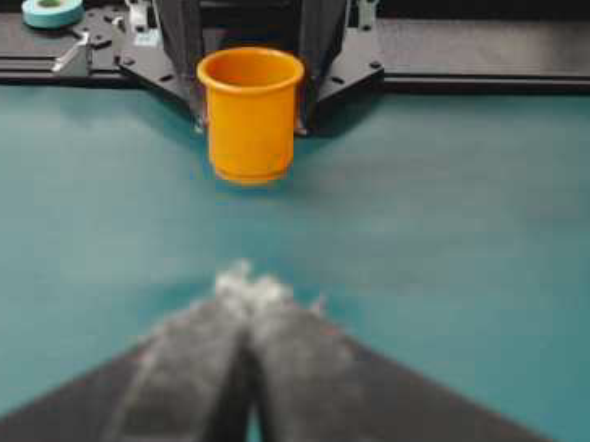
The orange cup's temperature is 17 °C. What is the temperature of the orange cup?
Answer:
17 °C
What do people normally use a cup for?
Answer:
Holding drinks.
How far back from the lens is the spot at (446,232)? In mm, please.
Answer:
642 millimeters
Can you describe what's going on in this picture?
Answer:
An orange cup is near the far side of a teal work surface, in front of a black metal frame with angled plates. A light green roll and a small metal tool or part lie on the dark ledge at the upper left. Blurry dark gripper fingers with frayed, whitish tips reach in from the bottom.
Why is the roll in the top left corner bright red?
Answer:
It isn't red; it's a light teal-green.
